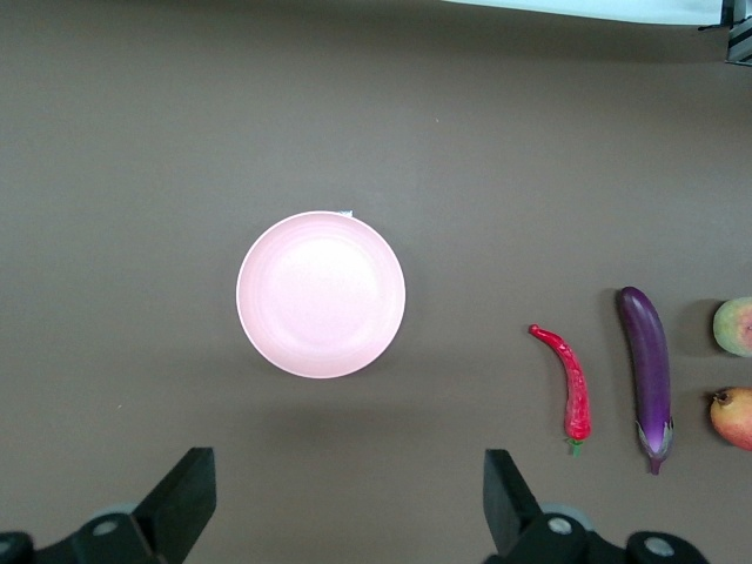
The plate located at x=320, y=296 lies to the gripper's left.
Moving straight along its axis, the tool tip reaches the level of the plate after 396 mm.
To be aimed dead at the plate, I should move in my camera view up.
